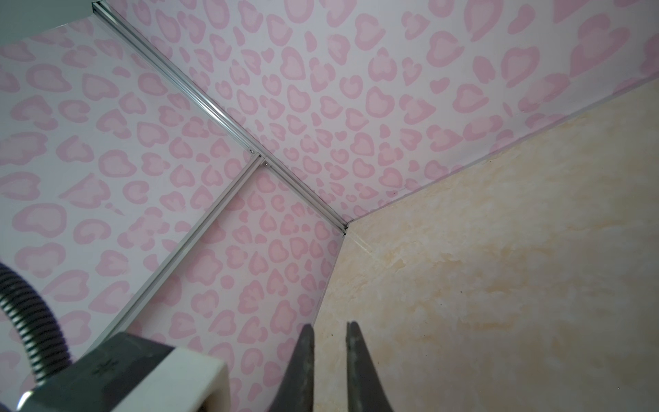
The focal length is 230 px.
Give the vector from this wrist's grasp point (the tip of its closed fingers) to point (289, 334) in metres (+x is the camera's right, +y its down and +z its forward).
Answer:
(-0.110, 0.302, 0.588)

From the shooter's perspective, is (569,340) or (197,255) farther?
(197,255)

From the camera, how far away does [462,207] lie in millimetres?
487

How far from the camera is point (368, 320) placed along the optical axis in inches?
19.58

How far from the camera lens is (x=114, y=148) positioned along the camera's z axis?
0.578 metres

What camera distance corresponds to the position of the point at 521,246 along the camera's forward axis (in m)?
0.351

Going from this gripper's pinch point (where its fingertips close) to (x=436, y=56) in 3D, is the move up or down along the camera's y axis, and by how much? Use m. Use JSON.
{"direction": "up", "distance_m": 0.332}

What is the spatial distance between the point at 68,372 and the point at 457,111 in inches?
24.66

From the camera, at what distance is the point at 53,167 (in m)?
0.504

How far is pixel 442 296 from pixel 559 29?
1.493 feet

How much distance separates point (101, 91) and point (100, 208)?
11.80 inches

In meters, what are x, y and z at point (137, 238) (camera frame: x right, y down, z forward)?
(-0.453, 0.070, 0.549)

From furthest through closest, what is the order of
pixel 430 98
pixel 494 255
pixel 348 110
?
pixel 348 110 → pixel 430 98 → pixel 494 255

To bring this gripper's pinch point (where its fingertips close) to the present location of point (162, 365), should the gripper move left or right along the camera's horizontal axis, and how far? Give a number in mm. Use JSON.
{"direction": "left", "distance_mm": 53}

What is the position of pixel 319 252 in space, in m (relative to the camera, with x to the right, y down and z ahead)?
(-0.031, 0.154, 0.838)

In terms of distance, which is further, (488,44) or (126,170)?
(126,170)

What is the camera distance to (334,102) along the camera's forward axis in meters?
0.606

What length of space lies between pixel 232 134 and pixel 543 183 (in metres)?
0.799

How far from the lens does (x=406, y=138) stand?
59.7 cm

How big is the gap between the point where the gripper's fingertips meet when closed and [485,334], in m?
0.333

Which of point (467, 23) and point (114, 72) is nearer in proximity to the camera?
point (467, 23)

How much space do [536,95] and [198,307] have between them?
2.801 feet

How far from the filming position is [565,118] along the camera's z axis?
433 millimetres

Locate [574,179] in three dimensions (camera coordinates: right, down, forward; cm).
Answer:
(37.6, -4.0, 35.2)

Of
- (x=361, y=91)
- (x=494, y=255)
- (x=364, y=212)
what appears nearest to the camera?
(x=494, y=255)

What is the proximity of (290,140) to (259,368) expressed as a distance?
0.616 meters

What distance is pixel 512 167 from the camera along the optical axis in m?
0.450
